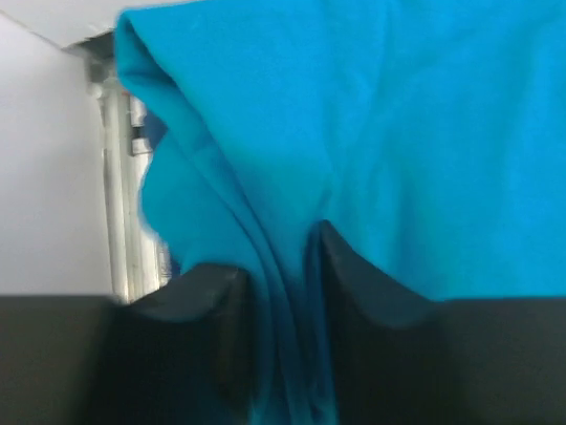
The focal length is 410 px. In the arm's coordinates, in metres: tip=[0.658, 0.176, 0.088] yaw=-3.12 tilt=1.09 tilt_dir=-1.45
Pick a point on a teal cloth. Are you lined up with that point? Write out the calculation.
Teal cloth: at (282, 269)
Going straight down, the gripper lands at: (289, 226)
Error right in the image: about 0.004 m
Error up in the image: about -0.014 m
Image right, in the arm's axes = (cos(yaw), sin(yaw)) = (cos(-3.12), sin(-3.12)) = (-1.000, -0.022)
Image up, in the arm's axes = (-sin(yaw), cos(yaw)) = (0.022, -1.000)
Move = error right * image right + error up * image up = 0.004 * (-1.000, -0.022) + (-0.014) * (0.022, -1.000) = (-0.004, 0.014) m
Target = tip + move = (0.658, 0.176) + (-0.004, 0.014) = (0.654, 0.190) m
Distance to move = sqrt((-0.004)^2 + 0.014^2) = 0.015 m
Lined up (within 0.02 m)? 0.015 < 0.02, so yes
